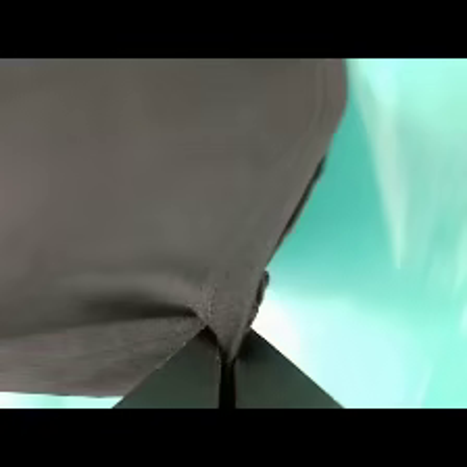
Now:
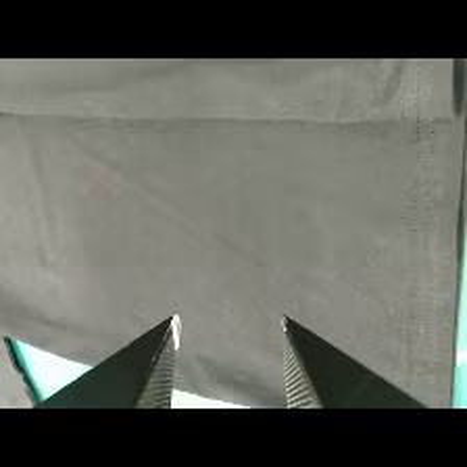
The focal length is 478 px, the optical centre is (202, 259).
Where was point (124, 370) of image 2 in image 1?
on the gripper
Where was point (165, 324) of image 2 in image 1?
on the gripper
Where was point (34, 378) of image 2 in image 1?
out of view
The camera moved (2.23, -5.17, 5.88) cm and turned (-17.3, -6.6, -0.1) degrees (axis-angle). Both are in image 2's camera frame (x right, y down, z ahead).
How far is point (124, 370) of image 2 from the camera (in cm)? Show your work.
Same point in image 1: it moves with the camera, so can't triangulate
Estimated depth ≈ 12.1 cm
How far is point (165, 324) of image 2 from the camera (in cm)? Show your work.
Same point in image 1: it moves with the camera, so can't triangulate
Estimated depth ≈ 15.8 cm
